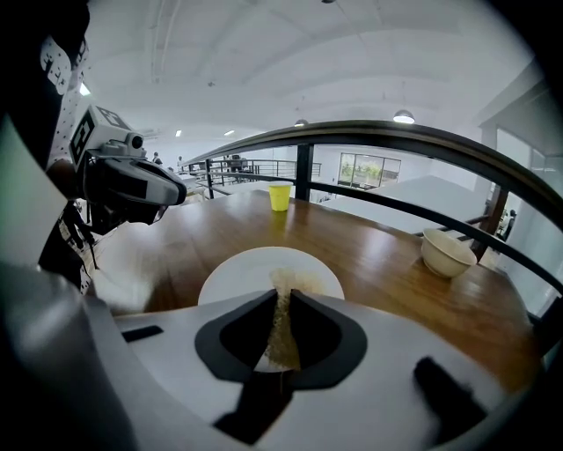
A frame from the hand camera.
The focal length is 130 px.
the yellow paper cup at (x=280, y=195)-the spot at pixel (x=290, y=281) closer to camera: spot at pixel (x=290, y=281)
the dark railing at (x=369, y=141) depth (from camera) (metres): 0.329
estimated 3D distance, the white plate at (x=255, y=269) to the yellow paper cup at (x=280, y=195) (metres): 0.238
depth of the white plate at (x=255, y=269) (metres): 0.163
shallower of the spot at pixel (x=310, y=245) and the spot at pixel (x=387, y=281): spot at pixel (x=387, y=281)
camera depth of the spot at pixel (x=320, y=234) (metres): 0.265
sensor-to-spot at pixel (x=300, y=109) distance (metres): 4.052
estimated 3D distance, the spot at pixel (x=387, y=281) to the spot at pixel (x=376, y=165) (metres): 5.692
